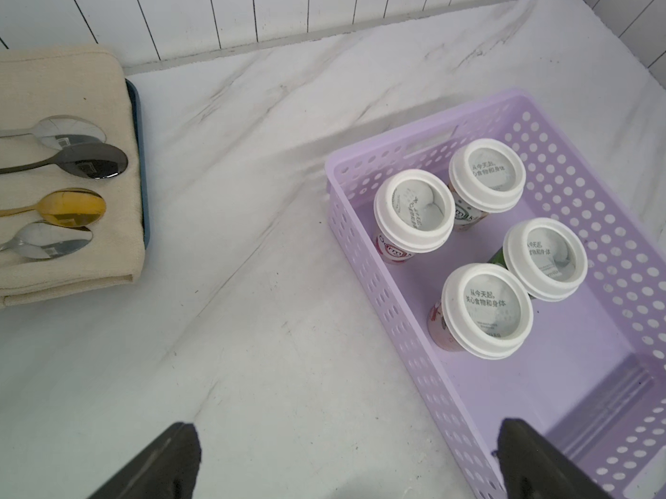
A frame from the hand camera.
**Question:** Taking the top-left corner as the origin, which would have the minimum y pixel coordinate, the white lid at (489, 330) or the yogurt cup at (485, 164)?
[1] the yogurt cup
[2] the white lid
**Answer:** [1]

**Question:** Relative to the yogurt cup, is a rightward gripper move in the camera view a move away from or toward it?
[1] away from
[2] toward
**Answer:** [2]

